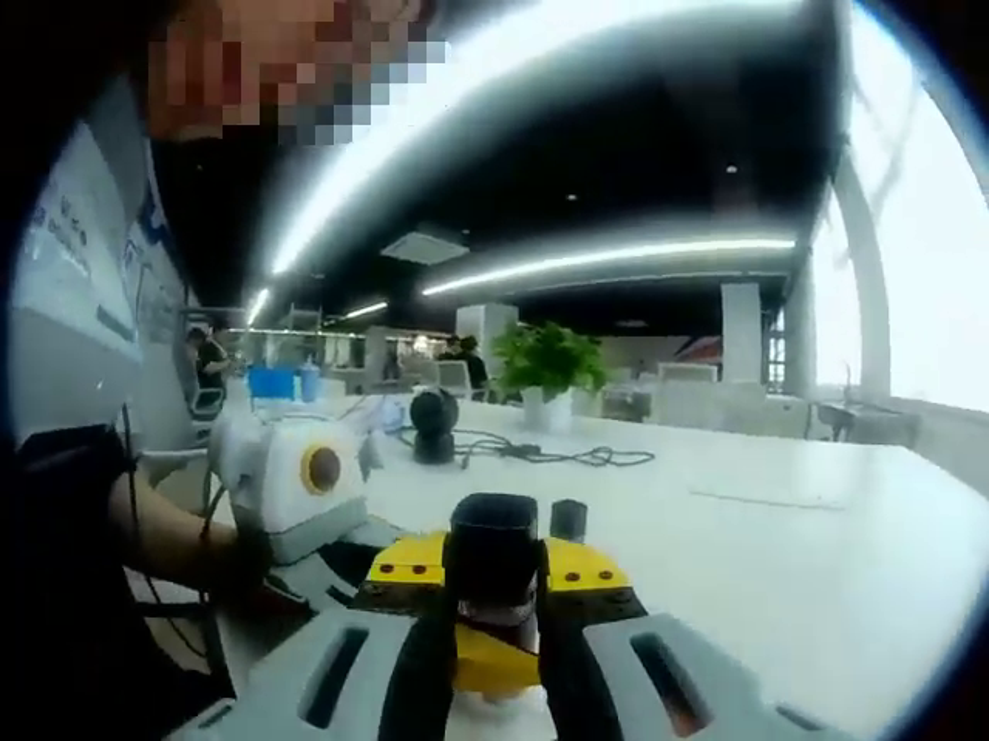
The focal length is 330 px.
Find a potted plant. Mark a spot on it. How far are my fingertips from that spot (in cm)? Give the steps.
Where the fingertips would meet: at (536, 515), depth ≈ 12.8 cm
Potted plant: at (550, 362), depth ≈ 87.9 cm
Forward = object depth − fingertip depth = 87.9 − 12.8 = 75.1 cm
Right of the fingertips ≈ 10.2 cm
Down from the fingertips ≈ -10.9 cm
Distance = √(forward² + right² + down²) = √(75.1² + 10.2² + (-10.9)²) = 76.6 cm
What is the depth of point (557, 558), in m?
0.087
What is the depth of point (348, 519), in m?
0.160
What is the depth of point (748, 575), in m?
0.211
